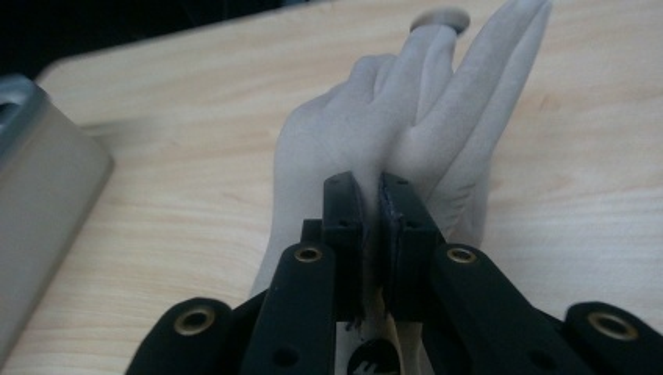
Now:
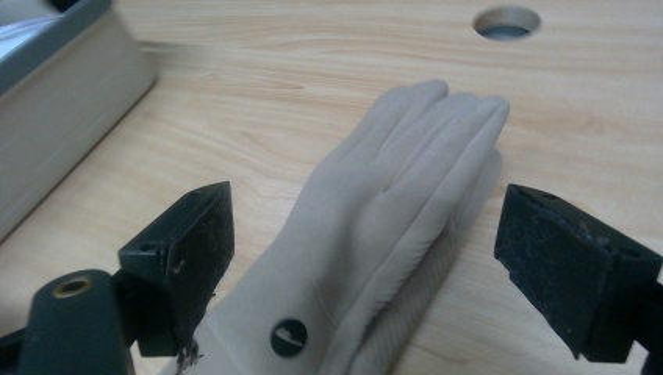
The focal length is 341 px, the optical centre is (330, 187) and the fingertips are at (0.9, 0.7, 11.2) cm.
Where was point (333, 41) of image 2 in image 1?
[284, 80]
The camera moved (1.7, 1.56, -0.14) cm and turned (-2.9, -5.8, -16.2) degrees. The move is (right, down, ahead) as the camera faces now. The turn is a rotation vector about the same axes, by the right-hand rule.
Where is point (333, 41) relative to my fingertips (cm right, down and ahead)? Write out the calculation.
Same point in image 1: (284, 80)
Lens distortion: small
Without the rotation = (284, 80) rotated by (2.9, 5.8, 16.2) degrees = (352, 57)
Shift in x = 352 - 333 = 19 px
Pixels from centre = 352 - 330 = 22 px
Depth = (focal length · move right - pixels from centre · move ahead) / shift = (341 · 1.7 - 22 · (-0.14)) / 19 = (579.7 - (-3.08)) / 19 = 582.78 / 19 = 30.7 cm
Right of the camera = (x - centre x) · depth / focal length = (333 - 330) · 30.7 / 341 = 0.3 cm
Down from the camera = (y - centre y) · depth / focal length = (41 - 187) · 30.7 / 341 = -13.1 cm
Offset = (right, down, depth) - fingertips = (0.3, -13.1, 30.7) - (0.9, 0.7, 11.2) = (-0.6, -13.8, 19.5) cm
Is that point where the fingertips would close? no
